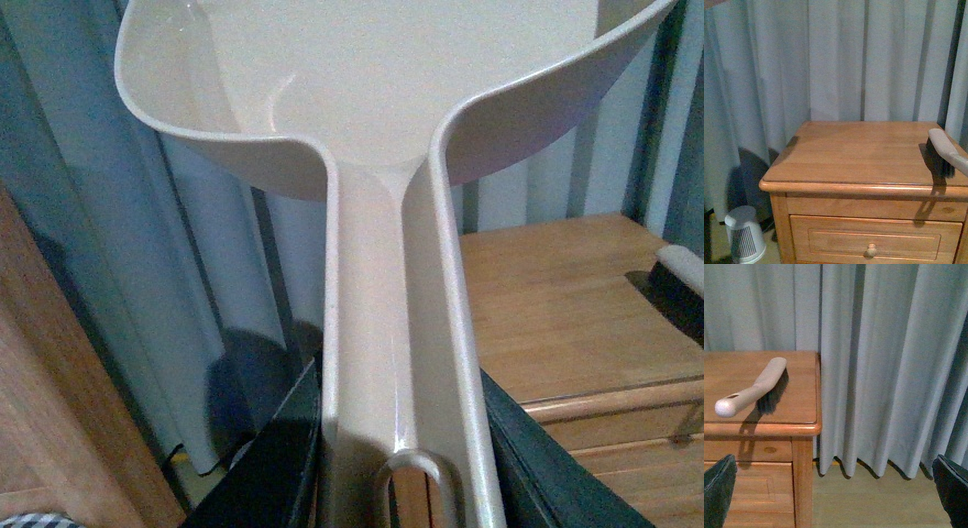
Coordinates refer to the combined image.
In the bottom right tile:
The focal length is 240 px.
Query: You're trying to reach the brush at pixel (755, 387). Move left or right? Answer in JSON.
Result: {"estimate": "left"}
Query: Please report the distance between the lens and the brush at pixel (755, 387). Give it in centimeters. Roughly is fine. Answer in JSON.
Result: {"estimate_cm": 39}
